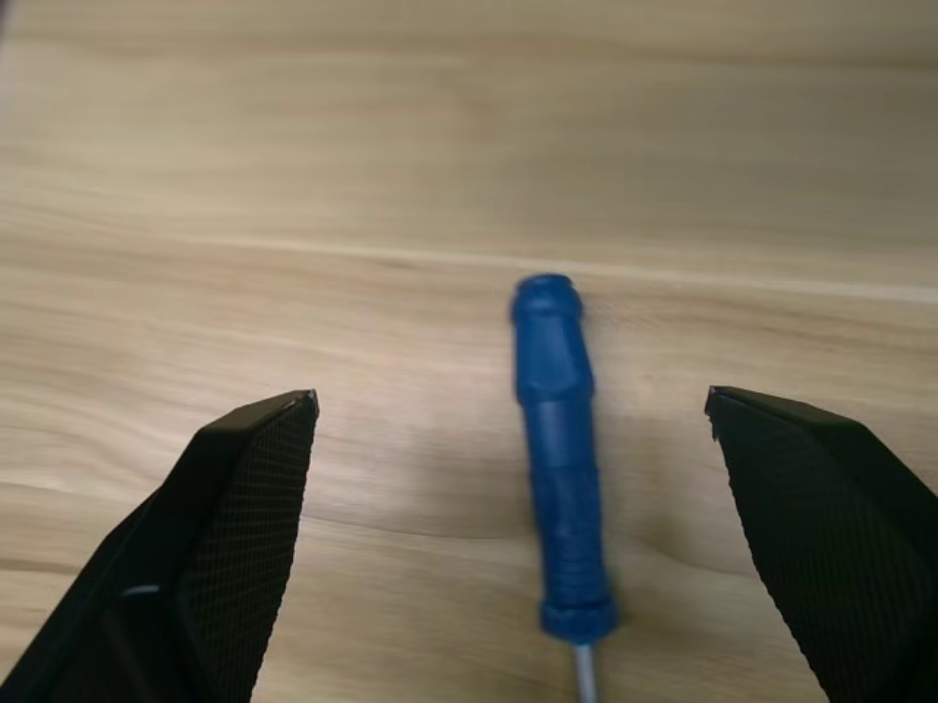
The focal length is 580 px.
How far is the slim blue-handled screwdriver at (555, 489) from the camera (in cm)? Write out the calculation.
Real size ~ 1.7 cm
Edges: (532, 492), (598, 485)
Size in pixels = sqrt((598 - 532)**2 + (492 - 485)**2) = 66 px
Distance from the camera = focal length * real size / size in pixels = 580 * 1.7 / 66 = 14.9 cm
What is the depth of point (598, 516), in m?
0.150
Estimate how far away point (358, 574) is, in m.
0.158
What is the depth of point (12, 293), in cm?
19.9
